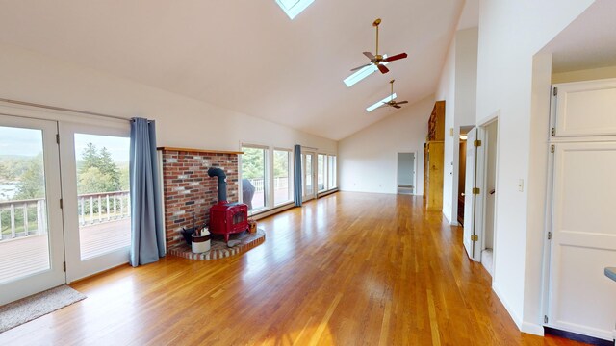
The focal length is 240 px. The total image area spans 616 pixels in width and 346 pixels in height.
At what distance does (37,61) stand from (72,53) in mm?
297

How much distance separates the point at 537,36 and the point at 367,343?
2.73 m

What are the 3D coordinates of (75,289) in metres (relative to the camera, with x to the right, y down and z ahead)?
(-2.57, 1.29, 2.60)

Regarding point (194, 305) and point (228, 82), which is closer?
point (194, 305)

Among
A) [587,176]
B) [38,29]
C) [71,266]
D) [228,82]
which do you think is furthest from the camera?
[228,82]

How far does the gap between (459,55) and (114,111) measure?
634 cm

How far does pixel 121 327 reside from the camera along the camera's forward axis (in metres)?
2.02

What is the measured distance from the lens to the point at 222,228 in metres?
3.86

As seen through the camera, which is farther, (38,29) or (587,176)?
(38,29)

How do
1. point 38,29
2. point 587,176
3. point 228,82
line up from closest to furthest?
point 587,176 → point 38,29 → point 228,82

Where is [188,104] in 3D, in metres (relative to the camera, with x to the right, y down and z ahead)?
(-2.01, -1.16, 3.96)

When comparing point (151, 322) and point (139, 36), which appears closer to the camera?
point (151, 322)

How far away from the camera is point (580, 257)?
184 centimetres

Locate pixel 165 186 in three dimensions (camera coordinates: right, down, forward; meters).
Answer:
(-2.17, 0.21, 3.58)

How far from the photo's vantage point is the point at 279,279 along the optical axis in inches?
113

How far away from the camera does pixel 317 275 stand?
296 cm

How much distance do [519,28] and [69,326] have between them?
4.71m

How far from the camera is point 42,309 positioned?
2.22m

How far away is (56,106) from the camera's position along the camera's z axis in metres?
2.50

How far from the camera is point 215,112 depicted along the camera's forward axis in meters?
4.52

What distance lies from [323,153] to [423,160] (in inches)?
164

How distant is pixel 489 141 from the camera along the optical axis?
10.6 feet

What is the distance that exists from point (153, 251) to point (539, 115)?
4578 mm
